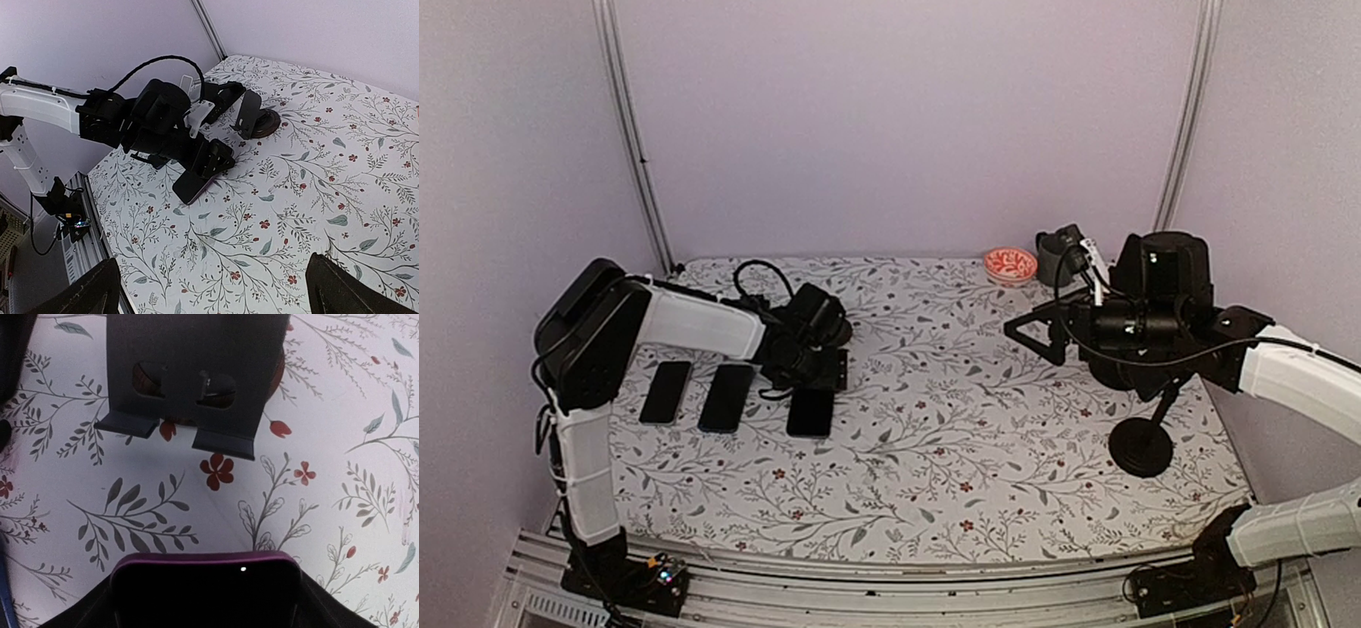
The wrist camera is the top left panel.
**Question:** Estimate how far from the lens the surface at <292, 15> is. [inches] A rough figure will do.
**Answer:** approximately 20 inches

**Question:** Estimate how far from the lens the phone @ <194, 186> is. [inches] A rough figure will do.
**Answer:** approximately 18 inches

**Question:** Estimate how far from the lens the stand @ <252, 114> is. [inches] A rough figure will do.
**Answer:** approximately 18 inches

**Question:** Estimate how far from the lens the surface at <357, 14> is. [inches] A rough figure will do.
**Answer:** approximately 14 inches

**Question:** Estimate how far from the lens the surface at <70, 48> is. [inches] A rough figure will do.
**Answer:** approximately 22 inches

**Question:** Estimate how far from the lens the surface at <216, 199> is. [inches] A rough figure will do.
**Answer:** approximately 17 inches

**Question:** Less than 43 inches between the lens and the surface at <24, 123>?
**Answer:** yes

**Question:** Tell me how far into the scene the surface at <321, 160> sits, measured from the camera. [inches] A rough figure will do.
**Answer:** approximately 15 inches

